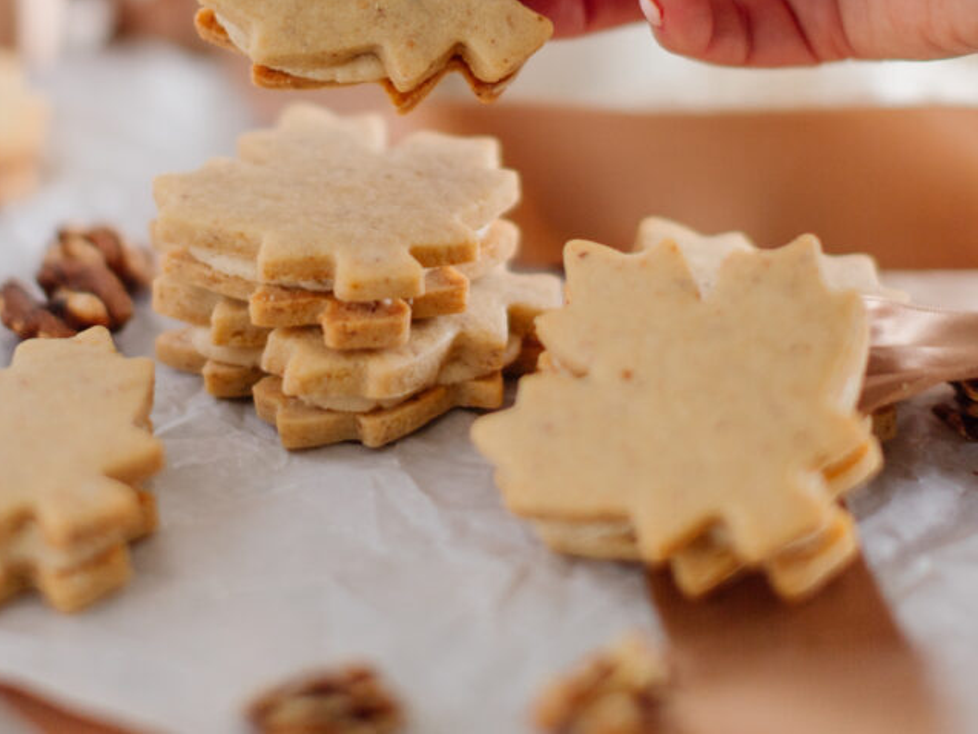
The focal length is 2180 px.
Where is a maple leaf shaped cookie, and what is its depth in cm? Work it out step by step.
Location: (688, 403)
Endpoints: (479, 446), (863, 366)
Size in pixels = sqrt((863 - 479)^2 + (446 - 366)^2) = 392 px
Real size: about 6.5 cm
Depth = focal length * real size / size in pixels = 2180 * 6.5 / 392 = 36.1 cm
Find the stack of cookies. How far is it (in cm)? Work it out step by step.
Location: (346, 277)
Endpoints: (161, 255), (558, 301)
Size in pixels = sqrt((558 - 161)^2 + (301 - 255)^2) = 400 px
Real size: about 7.5 cm
Depth = focal length * real size / size in pixels = 2180 * 7.5 / 400 = 40.9 cm
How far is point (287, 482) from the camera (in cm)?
39.2
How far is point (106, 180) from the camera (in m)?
0.559
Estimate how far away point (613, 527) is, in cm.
35.8
